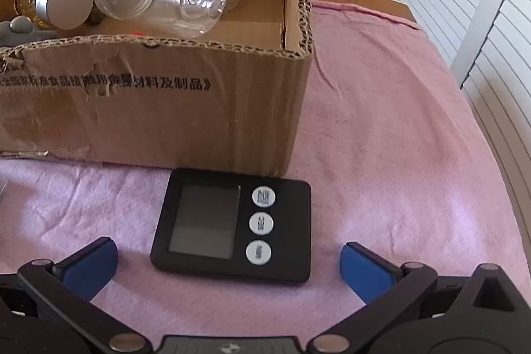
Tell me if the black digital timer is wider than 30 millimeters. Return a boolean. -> true
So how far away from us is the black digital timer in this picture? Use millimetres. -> 152
